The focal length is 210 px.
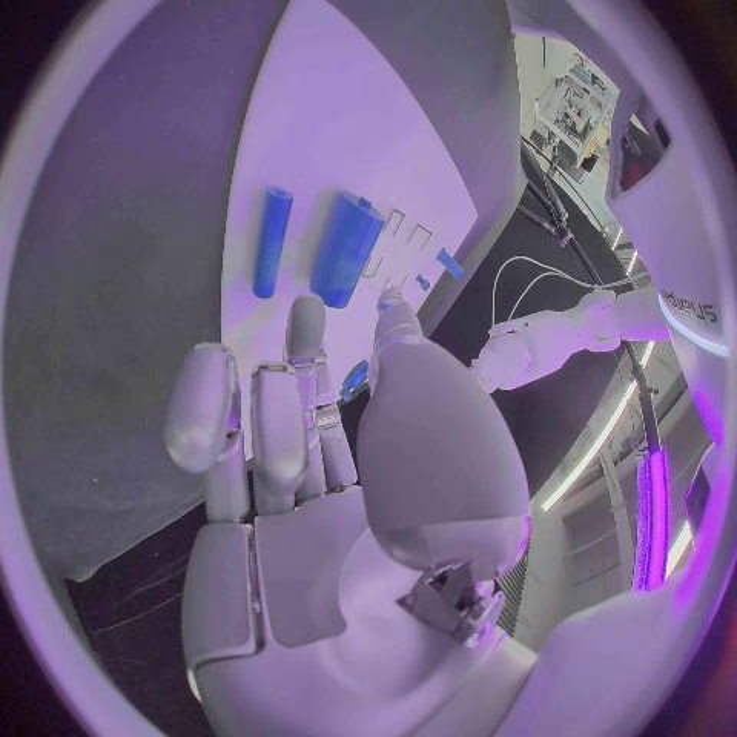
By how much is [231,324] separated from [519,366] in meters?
0.486

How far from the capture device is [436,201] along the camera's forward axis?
19.7 cm

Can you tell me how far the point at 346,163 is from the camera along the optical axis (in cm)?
10.3

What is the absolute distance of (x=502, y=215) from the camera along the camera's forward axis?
1.464 ft

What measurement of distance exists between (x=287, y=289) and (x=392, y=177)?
10.6 cm

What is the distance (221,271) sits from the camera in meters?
0.096

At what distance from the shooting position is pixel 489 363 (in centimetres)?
40.5

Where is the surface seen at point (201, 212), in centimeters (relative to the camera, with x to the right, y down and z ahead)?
(-7.5, -5.9, 7.0)

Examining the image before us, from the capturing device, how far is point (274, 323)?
15.1 cm

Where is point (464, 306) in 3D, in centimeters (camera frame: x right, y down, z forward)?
(38.4, -18.3, 70.7)

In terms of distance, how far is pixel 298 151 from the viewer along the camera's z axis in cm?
8.0

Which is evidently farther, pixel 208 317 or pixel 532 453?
pixel 532 453

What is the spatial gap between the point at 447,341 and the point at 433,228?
584 millimetres

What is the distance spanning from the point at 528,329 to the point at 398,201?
1.279 feet

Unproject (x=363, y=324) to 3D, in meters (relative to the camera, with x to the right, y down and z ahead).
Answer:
(0.002, -0.045, 0.271)

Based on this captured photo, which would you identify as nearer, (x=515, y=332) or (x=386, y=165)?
(x=386, y=165)

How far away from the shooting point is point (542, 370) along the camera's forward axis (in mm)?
341

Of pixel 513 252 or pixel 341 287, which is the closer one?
pixel 341 287

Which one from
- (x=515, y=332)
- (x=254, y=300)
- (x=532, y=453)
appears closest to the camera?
(x=254, y=300)

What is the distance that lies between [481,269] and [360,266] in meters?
0.725

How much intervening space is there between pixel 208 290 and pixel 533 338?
519 millimetres

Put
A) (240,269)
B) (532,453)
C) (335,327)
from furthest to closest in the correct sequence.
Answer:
(532,453)
(335,327)
(240,269)

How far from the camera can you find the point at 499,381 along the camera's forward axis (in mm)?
393
